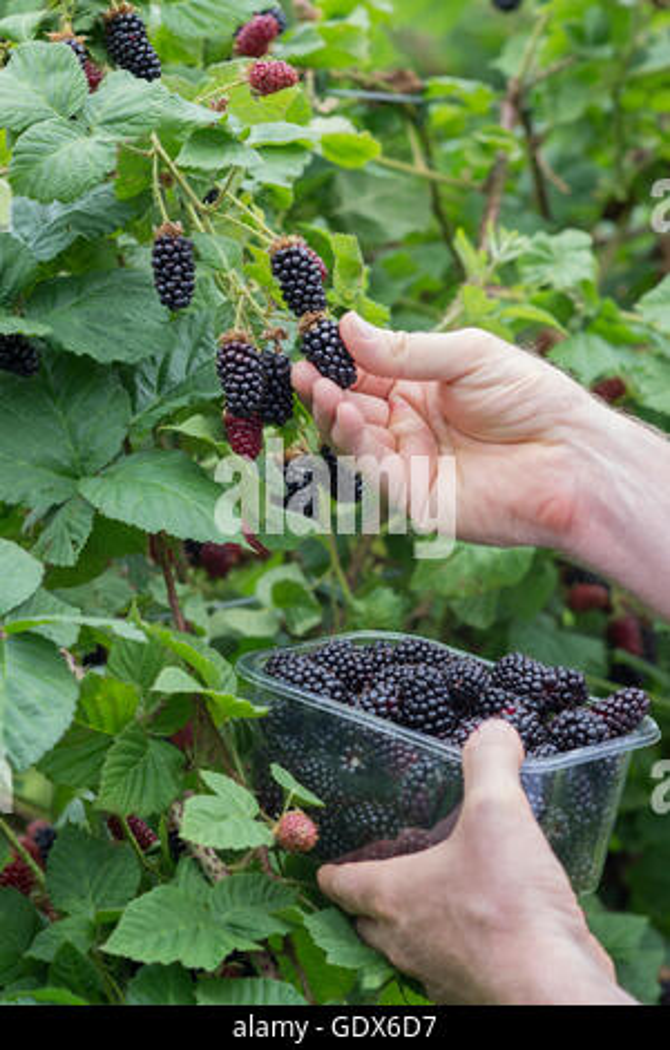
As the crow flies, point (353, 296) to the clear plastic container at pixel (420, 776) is 8.8 inches.
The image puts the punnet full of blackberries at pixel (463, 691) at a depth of 33.0 inches.
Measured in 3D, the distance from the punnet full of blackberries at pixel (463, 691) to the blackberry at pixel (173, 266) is 8.5 inches.
